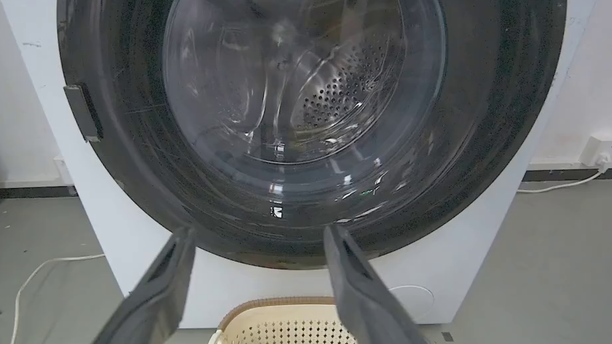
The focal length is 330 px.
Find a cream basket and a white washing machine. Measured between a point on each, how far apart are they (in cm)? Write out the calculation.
Cream basket: at (269, 326), depth: about 54.5 cm
White washing machine: at (285, 109), depth: about 41.6 cm
Difference across the image: about 32.1 cm
Depth difference = 54.5 - 41.6 = 12.9 cm
Straight-line distance = sqrt(difference across the image^2 + depth difference^2) = sqrt(32.1^2 + 12.9^2) = 34.6 cm
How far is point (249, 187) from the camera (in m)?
0.45
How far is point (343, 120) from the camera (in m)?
0.42
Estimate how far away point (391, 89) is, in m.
0.40
